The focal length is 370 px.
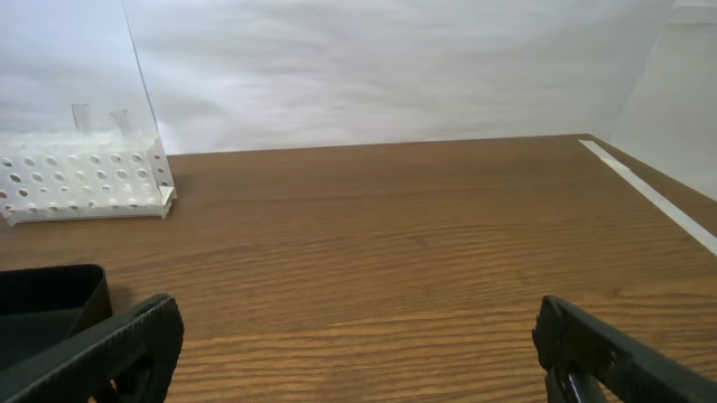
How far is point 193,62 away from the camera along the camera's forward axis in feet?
1.739

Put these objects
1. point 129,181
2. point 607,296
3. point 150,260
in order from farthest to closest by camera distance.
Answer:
1. point 129,181
2. point 150,260
3. point 607,296

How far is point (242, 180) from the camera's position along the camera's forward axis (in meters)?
0.525

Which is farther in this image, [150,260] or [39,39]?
[39,39]

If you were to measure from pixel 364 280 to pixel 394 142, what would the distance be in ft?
1.152

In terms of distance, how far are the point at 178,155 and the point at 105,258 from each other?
259 millimetres

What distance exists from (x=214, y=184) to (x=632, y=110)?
0.743m

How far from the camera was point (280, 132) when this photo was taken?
607 millimetres

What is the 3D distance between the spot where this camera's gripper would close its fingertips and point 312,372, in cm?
20.2

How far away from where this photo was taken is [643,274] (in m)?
0.367

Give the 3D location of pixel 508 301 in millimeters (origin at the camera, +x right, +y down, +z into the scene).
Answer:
(137, 88, 334)

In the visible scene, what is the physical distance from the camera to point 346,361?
0.281 m

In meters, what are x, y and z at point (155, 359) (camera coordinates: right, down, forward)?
(-0.048, 0.036, 0.085)

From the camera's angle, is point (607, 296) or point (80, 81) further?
point (80, 81)

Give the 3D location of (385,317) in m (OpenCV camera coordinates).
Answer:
(0.023, 0.097, 0.317)

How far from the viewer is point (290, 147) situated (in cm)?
62.3

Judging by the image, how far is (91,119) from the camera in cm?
54.8

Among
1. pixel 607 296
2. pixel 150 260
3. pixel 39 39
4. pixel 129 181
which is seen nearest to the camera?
pixel 607 296

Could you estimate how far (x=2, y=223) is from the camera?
430 mm

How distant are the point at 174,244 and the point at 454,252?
1.001ft

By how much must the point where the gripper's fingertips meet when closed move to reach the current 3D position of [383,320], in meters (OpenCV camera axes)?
(0.021, 0.070, 0.216)

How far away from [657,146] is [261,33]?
68.8 centimetres

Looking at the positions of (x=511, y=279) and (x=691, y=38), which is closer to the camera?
(x=511, y=279)

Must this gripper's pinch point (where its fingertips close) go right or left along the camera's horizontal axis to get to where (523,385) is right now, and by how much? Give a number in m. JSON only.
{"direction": "right", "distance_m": 0.119}

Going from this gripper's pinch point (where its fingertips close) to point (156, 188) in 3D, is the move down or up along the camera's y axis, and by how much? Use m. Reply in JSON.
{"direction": "up", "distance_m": 0.049}

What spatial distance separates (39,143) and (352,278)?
1.247 feet

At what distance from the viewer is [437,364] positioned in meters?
0.279
